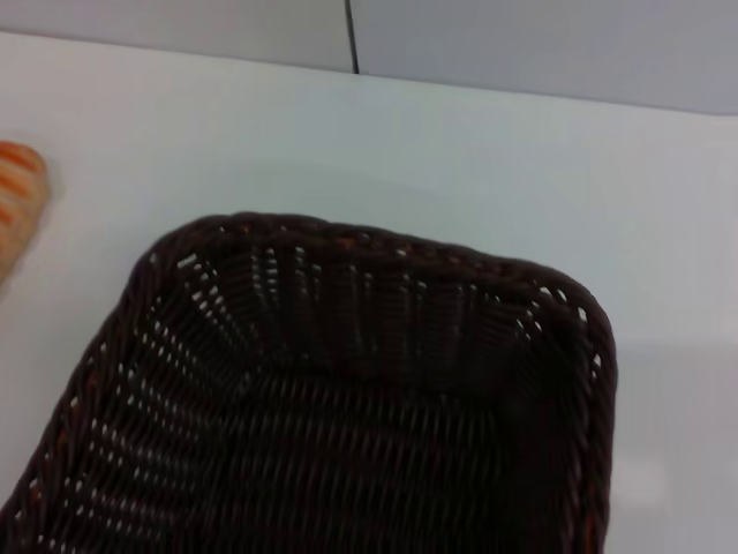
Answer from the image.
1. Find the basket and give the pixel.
(347, 238)
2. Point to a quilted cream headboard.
I don't see a quilted cream headboard.
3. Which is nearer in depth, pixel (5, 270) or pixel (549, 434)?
Looks like pixel (549, 434).
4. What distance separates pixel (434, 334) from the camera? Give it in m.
The depth is 0.311m.
